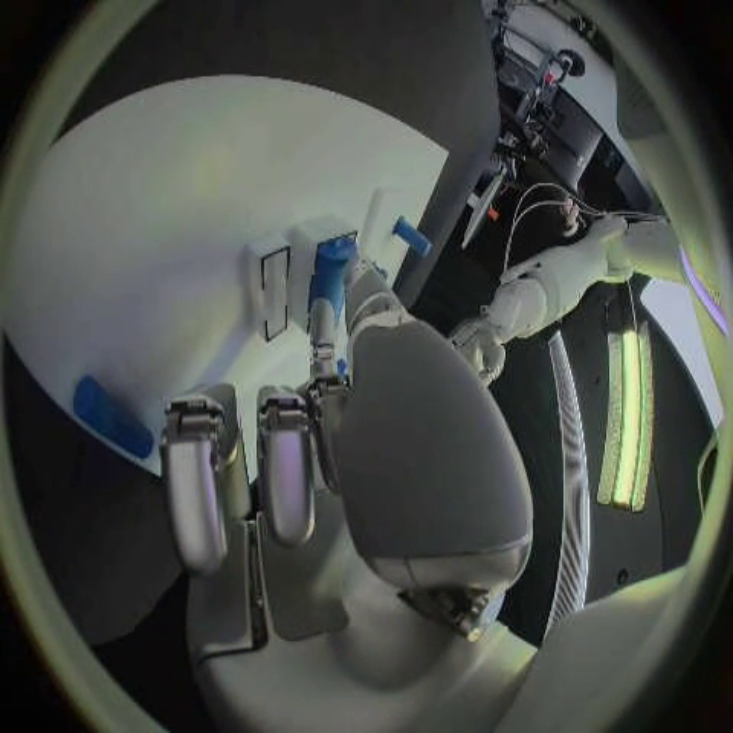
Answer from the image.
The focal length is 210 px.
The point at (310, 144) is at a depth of 0.082 metres.
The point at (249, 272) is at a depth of 0.101 metres.
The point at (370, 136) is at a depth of 0.107 metres.
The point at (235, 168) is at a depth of 0.062 metres.
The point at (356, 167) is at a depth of 0.117 metres.
